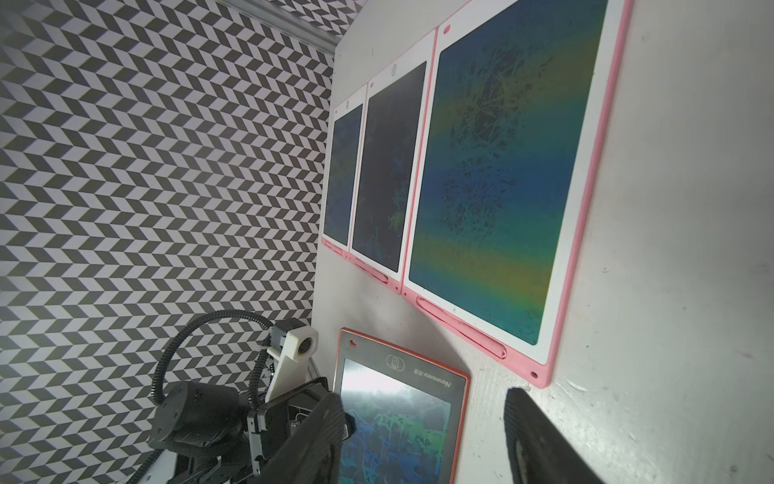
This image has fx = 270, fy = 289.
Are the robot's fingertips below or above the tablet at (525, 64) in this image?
Below.
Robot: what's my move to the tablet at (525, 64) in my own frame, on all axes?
9.3cm to the right, then 11.1cm up, then 17.1cm forward.
